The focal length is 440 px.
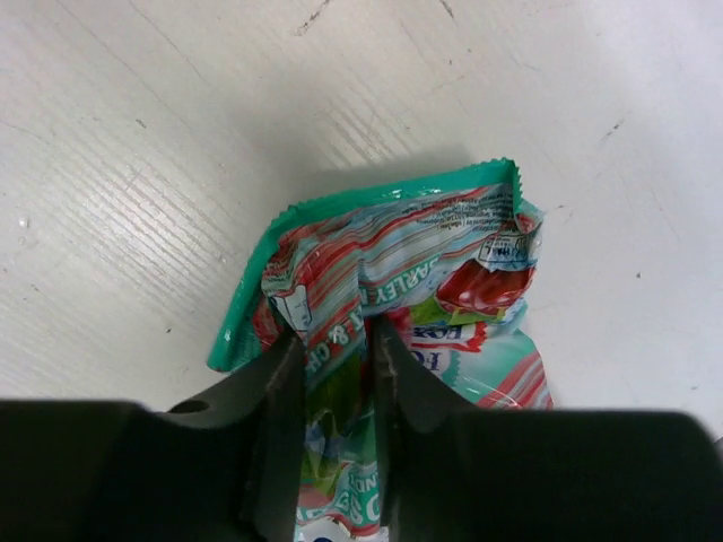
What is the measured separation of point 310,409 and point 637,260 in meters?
0.138

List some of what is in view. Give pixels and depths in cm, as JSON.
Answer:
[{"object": "teal packet", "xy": [395, 260], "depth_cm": 13.0}]

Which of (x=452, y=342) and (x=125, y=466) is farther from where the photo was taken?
(x=452, y=342)

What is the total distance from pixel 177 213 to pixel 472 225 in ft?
0.296

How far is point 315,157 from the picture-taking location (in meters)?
0.137

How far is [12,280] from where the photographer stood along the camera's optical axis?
0.135 m

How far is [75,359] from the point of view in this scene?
147mm

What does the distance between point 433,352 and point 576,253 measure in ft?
0.232

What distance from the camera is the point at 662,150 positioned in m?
0.156

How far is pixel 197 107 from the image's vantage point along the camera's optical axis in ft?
0.417

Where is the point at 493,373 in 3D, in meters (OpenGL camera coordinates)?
(0.043, -0.031, -0.144)

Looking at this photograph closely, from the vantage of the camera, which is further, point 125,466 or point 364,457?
point 364,457

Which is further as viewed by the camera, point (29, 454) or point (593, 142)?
point (593, 142)

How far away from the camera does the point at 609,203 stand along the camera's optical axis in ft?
0.525

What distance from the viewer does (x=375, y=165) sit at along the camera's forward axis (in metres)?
0.141

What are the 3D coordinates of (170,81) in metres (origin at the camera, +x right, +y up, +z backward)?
(-0.054, 0.055, -0.124)

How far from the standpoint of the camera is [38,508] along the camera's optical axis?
2.9 centimetres

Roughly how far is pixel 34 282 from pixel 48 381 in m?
0.036
